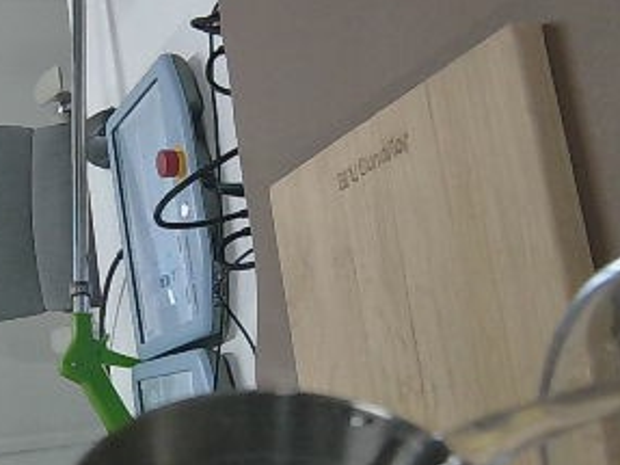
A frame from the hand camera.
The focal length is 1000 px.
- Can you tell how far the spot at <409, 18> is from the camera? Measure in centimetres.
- Around 53 cm.
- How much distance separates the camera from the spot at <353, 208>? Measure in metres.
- I'd say 0.56 m.
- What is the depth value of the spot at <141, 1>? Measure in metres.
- About 1.18 m.
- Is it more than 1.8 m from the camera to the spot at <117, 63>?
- no
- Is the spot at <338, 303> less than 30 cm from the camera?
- no
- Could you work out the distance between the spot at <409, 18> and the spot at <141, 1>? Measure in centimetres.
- That's roughly 71 cm.
